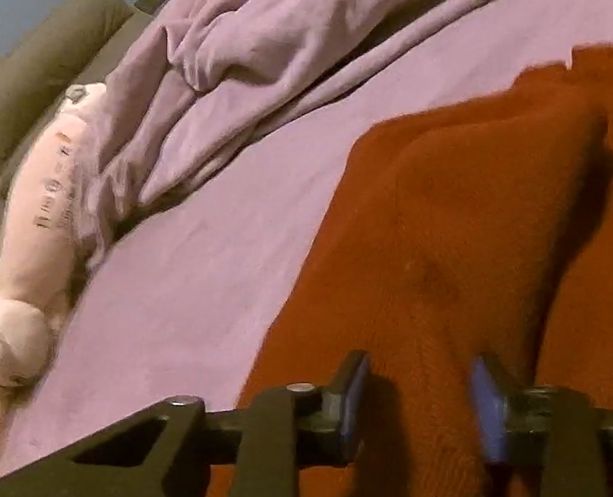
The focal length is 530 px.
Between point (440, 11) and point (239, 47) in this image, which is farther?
point (239, 47)

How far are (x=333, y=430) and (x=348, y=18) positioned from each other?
1.502 ft

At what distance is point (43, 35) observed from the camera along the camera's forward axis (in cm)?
153.7

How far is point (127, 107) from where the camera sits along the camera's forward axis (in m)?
0.78

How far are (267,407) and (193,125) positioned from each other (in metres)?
0.66

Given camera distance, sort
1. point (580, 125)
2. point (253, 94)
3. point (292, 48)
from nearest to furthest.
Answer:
1. point (580, 125)
2. point (292, 48)
3. point (253, 94)

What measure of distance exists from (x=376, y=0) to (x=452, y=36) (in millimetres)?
96

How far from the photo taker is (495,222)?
0.495 feet

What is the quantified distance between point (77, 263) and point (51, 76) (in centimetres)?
91.1

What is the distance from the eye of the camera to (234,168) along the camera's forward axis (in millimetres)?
621

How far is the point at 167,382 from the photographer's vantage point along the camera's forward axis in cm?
42.3

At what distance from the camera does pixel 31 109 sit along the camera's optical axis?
4.813 feet

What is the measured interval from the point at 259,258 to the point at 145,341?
0.18 metres

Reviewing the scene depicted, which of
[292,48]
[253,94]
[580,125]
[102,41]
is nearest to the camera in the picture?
[580,125]

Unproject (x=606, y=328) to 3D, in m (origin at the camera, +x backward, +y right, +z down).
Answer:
(-0.129, 0.081, 0.023)

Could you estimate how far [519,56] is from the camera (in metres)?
0.30

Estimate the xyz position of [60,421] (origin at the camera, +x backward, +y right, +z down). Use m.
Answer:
(-0.610, -0.324, 0.216)

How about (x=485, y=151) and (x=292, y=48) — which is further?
(x=292, y=48)

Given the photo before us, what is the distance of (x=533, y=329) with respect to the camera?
0.456 feet

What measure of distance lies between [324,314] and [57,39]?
5.799 feet

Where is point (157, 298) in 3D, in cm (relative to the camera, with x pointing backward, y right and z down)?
(-56.4, -16.3, 5.3)

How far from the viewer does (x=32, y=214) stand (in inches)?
34.20
